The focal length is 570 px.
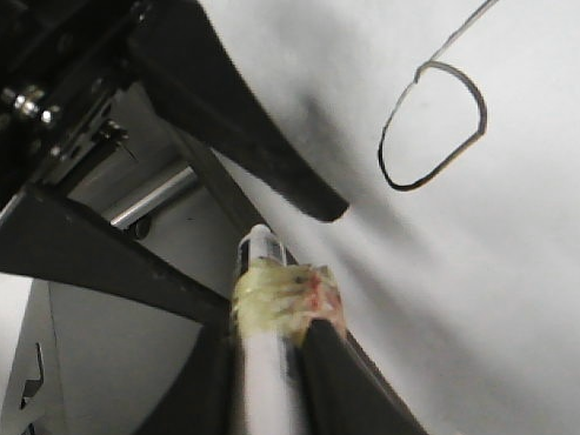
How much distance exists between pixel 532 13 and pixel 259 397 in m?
0.156

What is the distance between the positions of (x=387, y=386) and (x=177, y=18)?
18.5 cm

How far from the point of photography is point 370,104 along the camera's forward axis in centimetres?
24.5

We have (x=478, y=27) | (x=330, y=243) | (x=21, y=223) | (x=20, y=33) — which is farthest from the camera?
(x=330, y=243)

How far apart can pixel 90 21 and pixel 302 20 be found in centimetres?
14.3

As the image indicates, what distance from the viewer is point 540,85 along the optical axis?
18.8cm

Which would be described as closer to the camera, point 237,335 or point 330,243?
point 237,335

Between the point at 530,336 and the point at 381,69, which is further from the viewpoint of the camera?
the point at 381,69

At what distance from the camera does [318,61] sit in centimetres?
26.6

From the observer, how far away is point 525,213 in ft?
0.652

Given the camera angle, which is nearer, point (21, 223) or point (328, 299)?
point (328, 299)

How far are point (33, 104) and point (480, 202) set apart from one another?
0.501ft

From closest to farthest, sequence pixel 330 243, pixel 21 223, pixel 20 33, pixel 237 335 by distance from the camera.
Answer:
1. pixel 237 335
2. pixel 20 33
3. pixel 21 223
4. pixel 330 243

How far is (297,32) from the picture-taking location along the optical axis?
0.273m

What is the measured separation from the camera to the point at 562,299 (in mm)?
194

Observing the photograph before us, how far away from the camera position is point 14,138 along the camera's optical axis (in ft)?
0.453

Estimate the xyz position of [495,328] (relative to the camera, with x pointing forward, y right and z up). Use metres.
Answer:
(0.215, 0.075, -0.041)

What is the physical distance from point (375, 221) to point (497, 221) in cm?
5.8

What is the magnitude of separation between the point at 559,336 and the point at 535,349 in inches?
0.43

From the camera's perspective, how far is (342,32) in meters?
0.250

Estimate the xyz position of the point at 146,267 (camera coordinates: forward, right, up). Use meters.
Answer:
(0.174, -0.044, -0.015)

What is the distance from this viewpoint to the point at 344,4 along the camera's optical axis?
247 millimetres

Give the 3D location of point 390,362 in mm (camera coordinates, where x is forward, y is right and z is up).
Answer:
(261, 45, -65)
